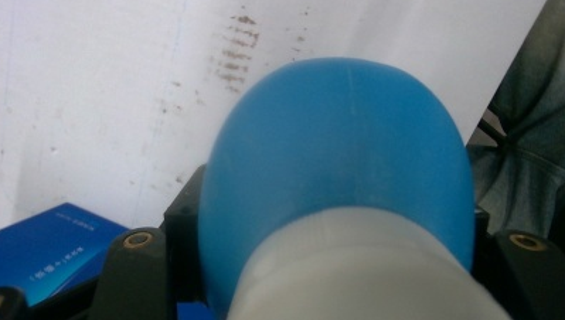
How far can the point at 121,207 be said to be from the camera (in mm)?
356

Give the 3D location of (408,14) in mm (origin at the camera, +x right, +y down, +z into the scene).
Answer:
(112, -129, 272)

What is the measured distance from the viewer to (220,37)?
11.67 inches

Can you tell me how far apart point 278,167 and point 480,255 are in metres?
0.06

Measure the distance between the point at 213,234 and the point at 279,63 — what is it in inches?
9.46

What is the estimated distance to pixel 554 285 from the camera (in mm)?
64

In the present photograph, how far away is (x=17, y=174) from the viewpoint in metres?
0.36

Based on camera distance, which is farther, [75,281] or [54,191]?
[54,191]

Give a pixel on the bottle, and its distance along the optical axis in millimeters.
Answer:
(341, 153), 78 millimeters

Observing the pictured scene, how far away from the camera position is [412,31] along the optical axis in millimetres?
274

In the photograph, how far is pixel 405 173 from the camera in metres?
0.08

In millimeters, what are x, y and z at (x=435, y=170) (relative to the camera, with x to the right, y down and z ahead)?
(39, 3, 79)

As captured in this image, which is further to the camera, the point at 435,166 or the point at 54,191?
the point at 54,191

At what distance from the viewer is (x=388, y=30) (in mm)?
277

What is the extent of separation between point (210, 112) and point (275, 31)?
4.02 inches

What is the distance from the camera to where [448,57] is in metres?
0.28

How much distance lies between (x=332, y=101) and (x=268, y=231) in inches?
1.50

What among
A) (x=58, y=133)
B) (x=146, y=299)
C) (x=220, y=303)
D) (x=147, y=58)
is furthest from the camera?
(x=58, y=133)
